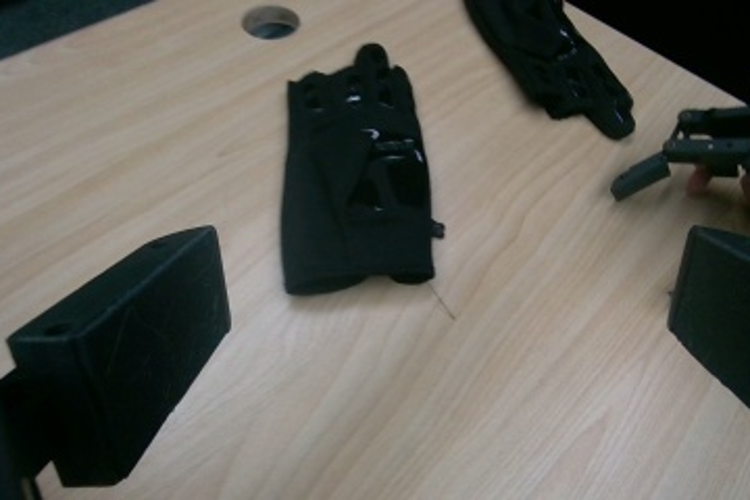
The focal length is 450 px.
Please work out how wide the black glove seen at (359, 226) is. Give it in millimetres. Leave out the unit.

95

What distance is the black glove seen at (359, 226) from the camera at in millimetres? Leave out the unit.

281

